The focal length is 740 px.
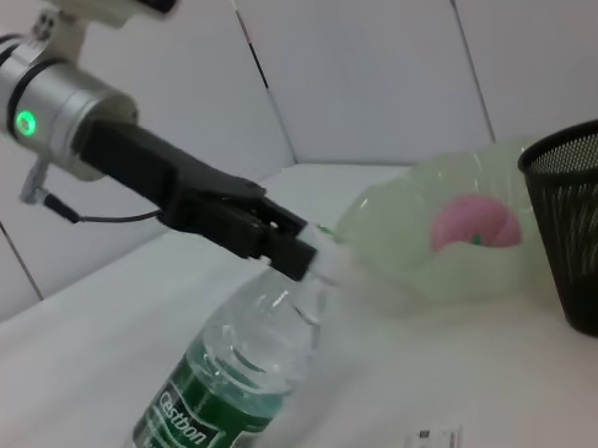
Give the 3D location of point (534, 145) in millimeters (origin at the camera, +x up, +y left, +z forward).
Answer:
(48, -143, 455)

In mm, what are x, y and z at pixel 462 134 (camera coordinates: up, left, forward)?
(94, -171, 785)

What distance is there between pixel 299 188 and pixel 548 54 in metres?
0.405

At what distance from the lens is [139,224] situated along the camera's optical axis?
0.998m

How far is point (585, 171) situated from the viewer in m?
0.390

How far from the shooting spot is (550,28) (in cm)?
63.3

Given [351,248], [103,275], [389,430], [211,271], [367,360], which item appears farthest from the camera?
[103,275]

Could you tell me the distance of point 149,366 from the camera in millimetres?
633

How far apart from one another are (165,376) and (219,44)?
55.8 cm

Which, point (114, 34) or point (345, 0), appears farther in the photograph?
point (114, 34)

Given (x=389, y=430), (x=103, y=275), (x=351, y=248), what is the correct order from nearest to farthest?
(x=389, y=430), (x=351, y=248), (x=103, y=275)

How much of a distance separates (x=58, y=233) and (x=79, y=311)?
0.482ft

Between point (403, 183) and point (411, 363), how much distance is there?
0.202 metres

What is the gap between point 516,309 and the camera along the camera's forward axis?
50.0 centimetres

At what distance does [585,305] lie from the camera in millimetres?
433

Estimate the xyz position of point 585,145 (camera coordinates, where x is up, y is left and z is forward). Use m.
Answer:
(0.048, -0.173, 0.457)

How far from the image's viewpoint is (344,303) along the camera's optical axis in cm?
60.7

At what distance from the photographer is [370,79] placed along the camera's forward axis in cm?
86.7

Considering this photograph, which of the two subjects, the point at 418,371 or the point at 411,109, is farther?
the point at 411,109

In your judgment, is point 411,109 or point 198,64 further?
point 198,64

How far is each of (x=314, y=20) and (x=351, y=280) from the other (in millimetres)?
389

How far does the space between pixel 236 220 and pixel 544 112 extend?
0.408 meters

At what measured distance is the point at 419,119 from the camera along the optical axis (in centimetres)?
83.0
